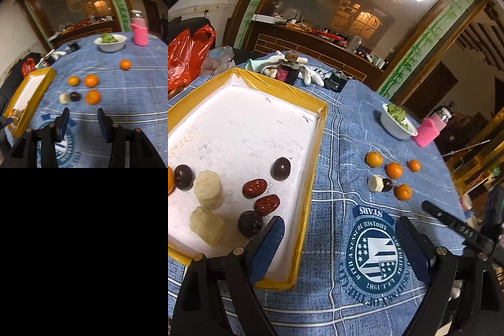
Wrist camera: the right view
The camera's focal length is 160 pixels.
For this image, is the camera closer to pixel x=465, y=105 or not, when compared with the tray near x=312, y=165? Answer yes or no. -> no
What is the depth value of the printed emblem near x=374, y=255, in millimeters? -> 197 millimeters
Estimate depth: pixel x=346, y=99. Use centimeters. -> 46.7 centimeters
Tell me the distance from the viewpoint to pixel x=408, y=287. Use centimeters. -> 18.0 centimeters
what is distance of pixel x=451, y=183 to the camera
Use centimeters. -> 53.8 centimeters
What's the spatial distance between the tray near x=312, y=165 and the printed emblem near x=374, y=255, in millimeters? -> 152 millimeters
